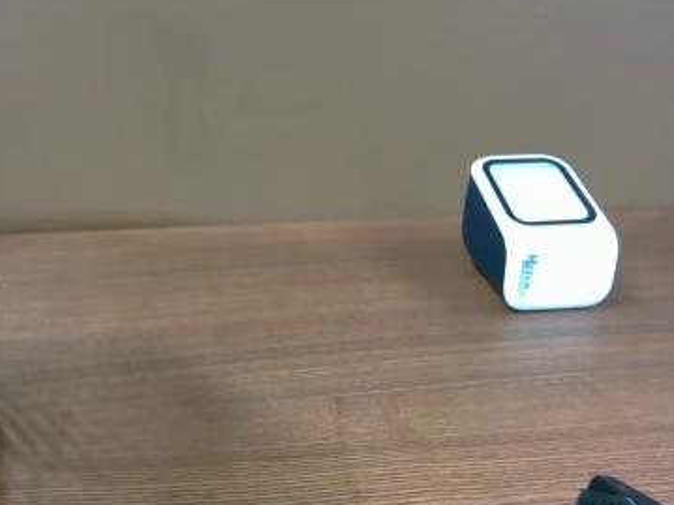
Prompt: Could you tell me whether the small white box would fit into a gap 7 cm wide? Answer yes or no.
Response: No

